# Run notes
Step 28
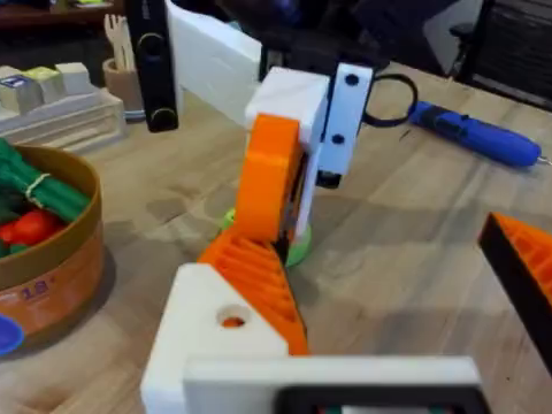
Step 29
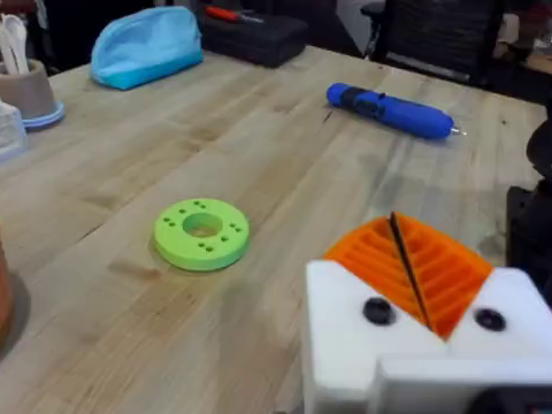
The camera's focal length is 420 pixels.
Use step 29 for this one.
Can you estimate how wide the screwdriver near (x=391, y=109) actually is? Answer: 4.3 cm
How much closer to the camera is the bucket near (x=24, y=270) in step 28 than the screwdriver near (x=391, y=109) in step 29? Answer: 40.1 cm
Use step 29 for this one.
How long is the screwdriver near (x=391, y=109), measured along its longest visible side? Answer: 22.5 cm
